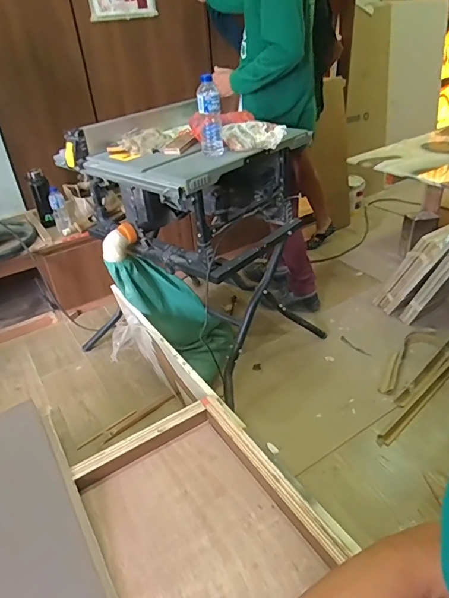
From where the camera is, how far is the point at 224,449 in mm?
1006

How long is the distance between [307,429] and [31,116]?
192.2cm

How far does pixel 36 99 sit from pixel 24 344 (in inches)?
46.69

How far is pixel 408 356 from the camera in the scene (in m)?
1.72

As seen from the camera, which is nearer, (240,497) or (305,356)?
(240,497)

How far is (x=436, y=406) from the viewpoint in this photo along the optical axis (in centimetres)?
153.5

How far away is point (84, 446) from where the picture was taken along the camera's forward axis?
1.49 meters

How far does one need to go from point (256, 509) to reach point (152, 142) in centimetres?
106.4

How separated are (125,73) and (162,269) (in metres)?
1.27

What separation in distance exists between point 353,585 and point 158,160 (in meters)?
1.11

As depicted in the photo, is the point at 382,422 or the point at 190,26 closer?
the point at 382,422

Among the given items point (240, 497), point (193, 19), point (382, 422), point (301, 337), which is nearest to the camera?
point (240, 497)

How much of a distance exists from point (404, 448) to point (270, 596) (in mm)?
837

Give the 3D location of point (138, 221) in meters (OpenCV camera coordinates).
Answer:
(-0.281, -0.254, 1.384)

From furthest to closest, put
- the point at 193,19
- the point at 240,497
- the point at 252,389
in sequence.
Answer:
the point at 193,19 → the point at 252,389 → the point at 240,497

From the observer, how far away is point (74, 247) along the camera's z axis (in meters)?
2.03

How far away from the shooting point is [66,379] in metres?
1.83

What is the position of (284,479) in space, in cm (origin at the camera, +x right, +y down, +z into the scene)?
(12.4, 37.5, 88.0)

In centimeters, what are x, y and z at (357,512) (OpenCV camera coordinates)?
(39.4, 63.0, 124.9)

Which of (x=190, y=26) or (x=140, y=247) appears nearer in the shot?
(x=140, y=247)

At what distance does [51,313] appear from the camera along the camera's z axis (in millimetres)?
2140

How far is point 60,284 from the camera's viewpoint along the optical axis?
2.06 meters

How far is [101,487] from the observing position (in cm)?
94.7
